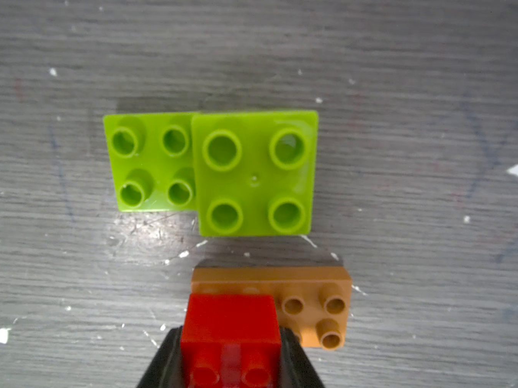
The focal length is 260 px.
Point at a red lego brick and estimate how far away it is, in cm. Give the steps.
Position in the image: (229, 342)
Endpoints: (182, 355), (279, 356)
Size in the image = √((279 - 182)² + (356 - 355)²) = 97 px
Real size ≈ 3.0 cm
Distance from the camera = focal length × real size / size in the image = 260 × 3.0 / 97 = 8.0 cm
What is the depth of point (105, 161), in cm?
9.4
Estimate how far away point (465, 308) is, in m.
0.11
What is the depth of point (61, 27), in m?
0.08
